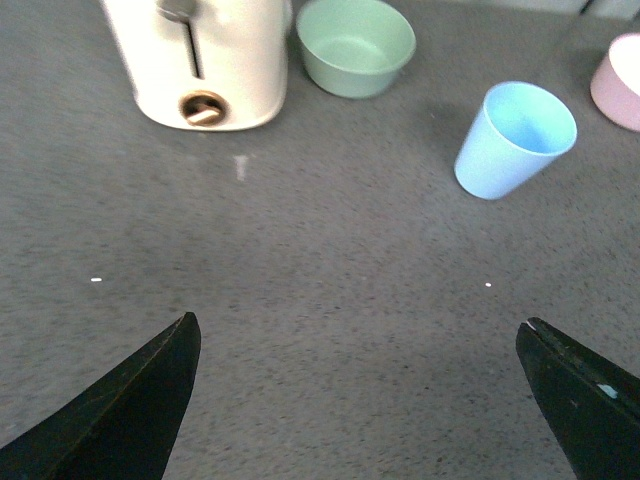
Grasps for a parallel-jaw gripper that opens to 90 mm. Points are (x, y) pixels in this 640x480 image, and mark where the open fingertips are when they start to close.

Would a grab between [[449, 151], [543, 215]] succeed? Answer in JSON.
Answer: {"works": false, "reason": "slips"}

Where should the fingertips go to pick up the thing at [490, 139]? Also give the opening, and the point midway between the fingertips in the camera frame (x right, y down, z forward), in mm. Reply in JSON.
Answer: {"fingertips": [[467, 113], [557, 170]], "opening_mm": 90, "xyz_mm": [166, -91, 343]}

